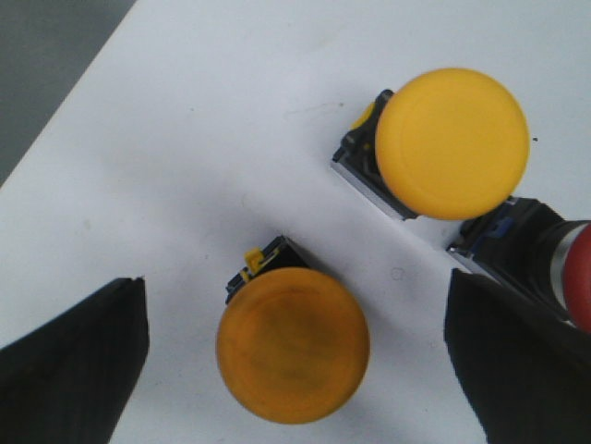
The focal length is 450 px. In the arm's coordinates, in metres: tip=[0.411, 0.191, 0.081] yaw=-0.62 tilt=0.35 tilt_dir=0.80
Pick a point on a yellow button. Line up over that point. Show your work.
Yellow button: at (452, 138)
Going straight down, the gripper lands at: (294, 332)
Offset right in the picture ≈ 0.037 m
Offset up in the picture ≈ 0.050 m
Picture right, in the arm's axes = (cos(yaw), sin(yaw)) = (cos(-0.62), sin(-0.62)) = (0.814, -0.581)
Picture up, in the arm's axes = (-sin(yaw), cos(yaw)) = (0.581, 0.814)
Move = offset right × picture right + offset up × picture up = 0.037 × (0.814, -0.581) + 0.050 × (0.581, 0.814) = (0.059, 0.019) m
Goal = tip + move = (0.411, 0.191) + (0.059, 0.019) = (0.470, 0.210) m
Length of the move = √(0.059² + 0.019²) = 0.062 m
Lined up already (within 0.02 m)? 0.062 ≥ 0.02, so no
